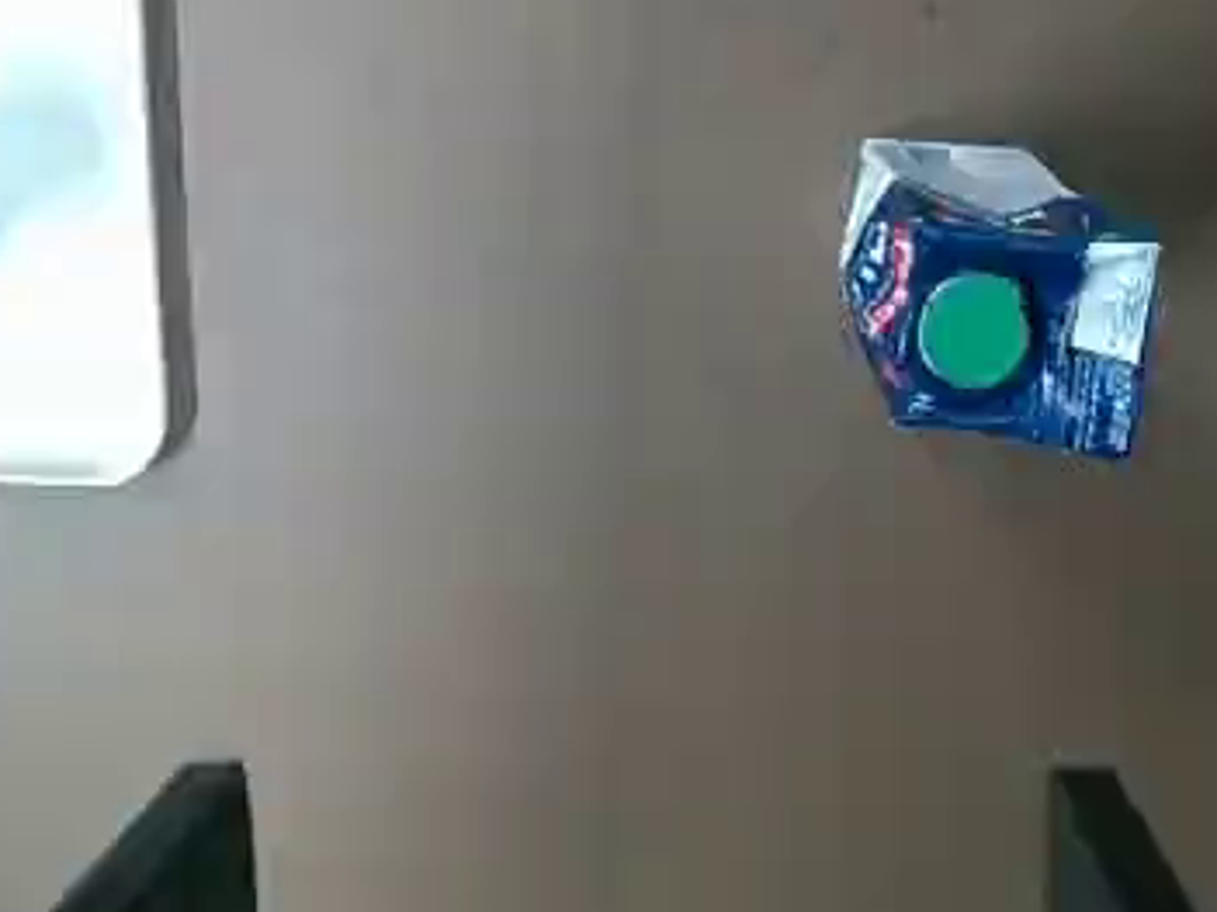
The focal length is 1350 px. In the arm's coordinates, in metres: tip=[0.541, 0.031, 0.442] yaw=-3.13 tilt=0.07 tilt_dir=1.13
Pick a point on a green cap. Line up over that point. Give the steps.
Green cap: at (979, 313)
Spot straight below the gripper: (747, 258)
Error right in the image ≈ 0.073 m
Error up in the image ≈ 0.010 m (as if seen from straight overhead; perspective puts the point's pixel below the landing spot)
Image right, in the arm's axes = (cos(yaw), sin(yaw)) = (cos(-3.13), sin(-3.13)) = (-1.000, -0.012)
Image up, in the arm's axes = (-sin(yaw), cos(yaw)) = (0.012, -1.000)
Move = error right × image right + error up × image up = 0.073 × (-1.000, -0.012) + 0.010 × (0.012, -1.000) = (-0.073, -0.011) m
New position = tip + move = (0.541, 0.031) + (-0.073, -0.011) = (0.468, 0.020) m
Length of the move = √((-0.073)² + (-0.011)²) = 0.074 m
Lined up before moving (within 0.02 m)? 0.074 ≥ 0.02, so no
